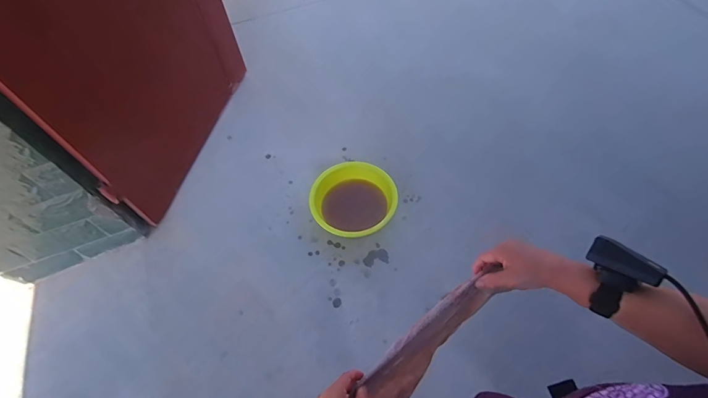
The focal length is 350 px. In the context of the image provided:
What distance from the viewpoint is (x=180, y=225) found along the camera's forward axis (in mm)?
1503

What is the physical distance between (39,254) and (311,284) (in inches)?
40.47

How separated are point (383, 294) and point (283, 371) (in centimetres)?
45.1

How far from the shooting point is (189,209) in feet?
5.06

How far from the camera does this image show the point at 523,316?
1.28 m

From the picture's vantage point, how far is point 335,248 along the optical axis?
1.45 metres

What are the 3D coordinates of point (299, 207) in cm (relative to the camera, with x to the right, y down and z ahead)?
(-24.0, 3.7, 156.3)

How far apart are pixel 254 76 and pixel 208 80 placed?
318 mm

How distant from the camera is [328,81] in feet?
6.14

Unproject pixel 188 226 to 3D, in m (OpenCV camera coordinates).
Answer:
(-0.705, 0.117, 1.495)

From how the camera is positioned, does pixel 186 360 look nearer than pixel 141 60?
Yes

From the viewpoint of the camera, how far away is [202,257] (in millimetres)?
1412

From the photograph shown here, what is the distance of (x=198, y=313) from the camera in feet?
4.23

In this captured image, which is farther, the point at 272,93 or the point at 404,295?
the point at 272,93

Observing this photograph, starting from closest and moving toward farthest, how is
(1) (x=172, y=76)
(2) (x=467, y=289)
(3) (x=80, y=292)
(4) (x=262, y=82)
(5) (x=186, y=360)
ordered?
1. (2) (x=467, y=289)
2. (5) (x=186, y=360)
3. (3) (x=80, y=292)
4. (1) (x=172, y=76)
5. (4) (x=262, y=82)

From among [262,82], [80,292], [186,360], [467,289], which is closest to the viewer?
[467,289]

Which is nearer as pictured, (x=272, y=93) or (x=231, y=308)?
(x=231, y=308)

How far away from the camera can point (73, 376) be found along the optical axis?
1.22m

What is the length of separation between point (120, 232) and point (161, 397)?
2.085 feet

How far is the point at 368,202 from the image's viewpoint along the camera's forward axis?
1492 millimetres

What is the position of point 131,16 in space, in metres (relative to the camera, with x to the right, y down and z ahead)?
(-0.845, -0.690, 1.335)

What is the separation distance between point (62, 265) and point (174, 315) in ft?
1.88

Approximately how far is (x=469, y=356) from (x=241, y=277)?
2.983 feet
